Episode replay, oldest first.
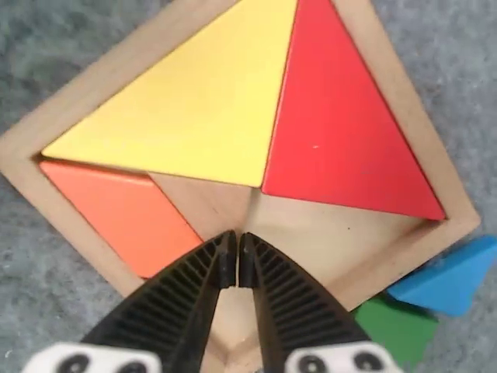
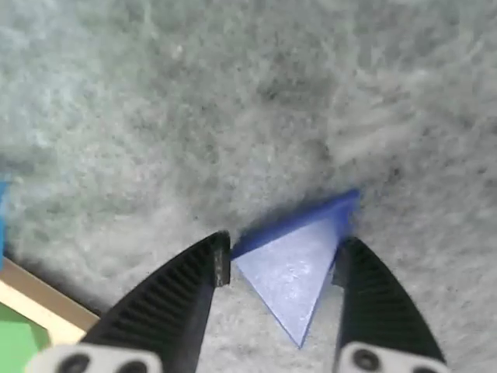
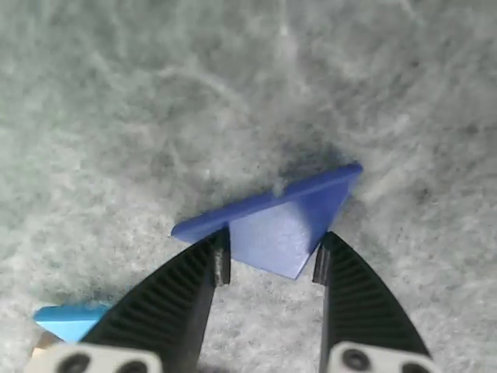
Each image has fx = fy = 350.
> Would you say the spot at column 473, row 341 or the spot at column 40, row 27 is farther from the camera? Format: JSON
{"answer": "spot at column 473, row 341"}
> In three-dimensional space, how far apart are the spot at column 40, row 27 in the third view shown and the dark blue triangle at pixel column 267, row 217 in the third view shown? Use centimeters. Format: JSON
{"answer_cm": 8.6}
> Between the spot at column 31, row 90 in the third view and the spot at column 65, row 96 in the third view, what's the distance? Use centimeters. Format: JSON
{"answer_cm": 1.0}
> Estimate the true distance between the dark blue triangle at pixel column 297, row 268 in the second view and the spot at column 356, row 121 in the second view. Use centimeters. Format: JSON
{"answer_cm": 4.9}
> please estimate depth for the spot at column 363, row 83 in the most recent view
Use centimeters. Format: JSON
{"answer_cm": 10.1}
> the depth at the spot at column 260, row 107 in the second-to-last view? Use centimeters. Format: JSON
{"answer_cm": 9.9}
